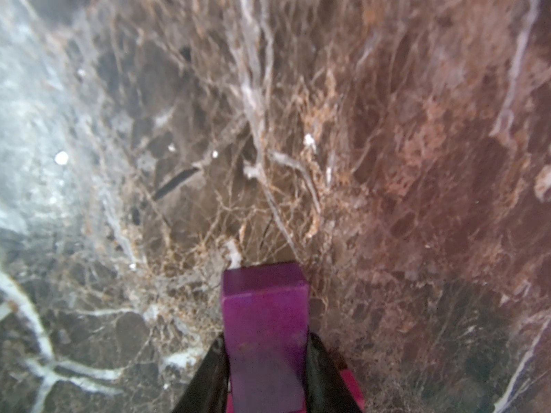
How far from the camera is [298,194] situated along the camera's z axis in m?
0.080

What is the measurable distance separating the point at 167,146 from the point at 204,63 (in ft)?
0.077

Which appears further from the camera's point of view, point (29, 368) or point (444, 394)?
point (444, 394)

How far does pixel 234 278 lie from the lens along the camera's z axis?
0.261 feet

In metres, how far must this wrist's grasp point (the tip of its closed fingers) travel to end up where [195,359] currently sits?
0.030

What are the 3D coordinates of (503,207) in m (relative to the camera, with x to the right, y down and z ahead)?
(0.095, 0.000, 0.102)

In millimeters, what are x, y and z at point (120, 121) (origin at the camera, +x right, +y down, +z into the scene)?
(-43, -22, 62)

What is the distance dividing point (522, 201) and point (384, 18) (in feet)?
0.308

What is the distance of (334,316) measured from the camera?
10.2 cm

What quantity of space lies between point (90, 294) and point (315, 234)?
8.1 centimetres

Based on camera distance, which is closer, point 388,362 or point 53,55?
point 53,55

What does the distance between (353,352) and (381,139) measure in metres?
0.093

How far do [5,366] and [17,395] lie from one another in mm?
14

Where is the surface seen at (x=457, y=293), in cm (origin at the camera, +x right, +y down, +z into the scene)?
(8.7, 3.9, 11.4)

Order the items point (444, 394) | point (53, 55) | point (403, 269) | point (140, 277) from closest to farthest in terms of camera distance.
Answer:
point (53, 55) → point (140, 277) → point (403, 269) → point (444, 394)

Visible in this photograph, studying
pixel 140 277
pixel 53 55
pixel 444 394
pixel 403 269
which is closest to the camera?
pixel 53 55

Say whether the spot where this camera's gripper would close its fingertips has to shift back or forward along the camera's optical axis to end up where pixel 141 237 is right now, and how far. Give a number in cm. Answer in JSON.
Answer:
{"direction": "back", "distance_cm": 2.0}

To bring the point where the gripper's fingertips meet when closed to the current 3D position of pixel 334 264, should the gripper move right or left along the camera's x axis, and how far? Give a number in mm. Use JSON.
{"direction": "right", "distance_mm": 27}

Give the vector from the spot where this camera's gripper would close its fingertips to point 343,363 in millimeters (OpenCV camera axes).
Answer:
(37, 19, 20)

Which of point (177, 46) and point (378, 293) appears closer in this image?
point (177, 46)

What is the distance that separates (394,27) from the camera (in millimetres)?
70

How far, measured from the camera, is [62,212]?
66 mm

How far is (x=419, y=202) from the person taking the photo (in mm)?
92

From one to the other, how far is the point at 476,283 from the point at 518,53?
8.9 cm

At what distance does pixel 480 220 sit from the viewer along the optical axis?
102 millimetres

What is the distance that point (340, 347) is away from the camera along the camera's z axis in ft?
0.360

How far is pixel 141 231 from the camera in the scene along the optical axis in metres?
0.073
